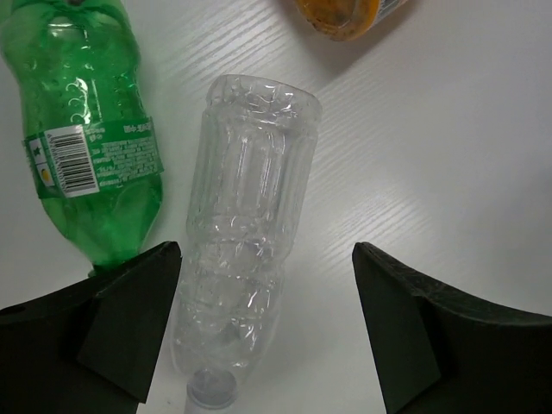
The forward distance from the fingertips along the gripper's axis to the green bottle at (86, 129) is 1.6 inches.
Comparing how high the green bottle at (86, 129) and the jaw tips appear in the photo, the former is higher.
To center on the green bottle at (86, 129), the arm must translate left.
